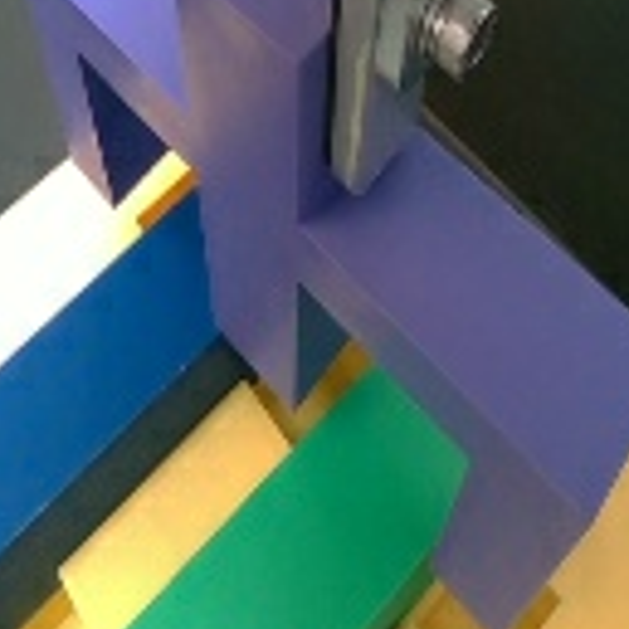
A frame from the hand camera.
What's the z-distance of pixel (148,475) from the camera?
Answer: Maybe 8.9 inches.
distance camera pixel (275,36)
Answer: Pixel (275,36) sits about 4.9 inches away.
Pixel (226,299) — depth?
Answer: 8.0 inches from the camera.
Of the two, pixel (621,299) and pixel (626,382), which one is farther back?
Answer: Pixel (621,299) is the farther one.
Less than 9 inches from the camera: is that where pixel (324,226) is? True or false?
Answer: true
What depth would a depth sensor at the camera report for pixel (304,260)?
Answer: About 6.2 inches from the camera.
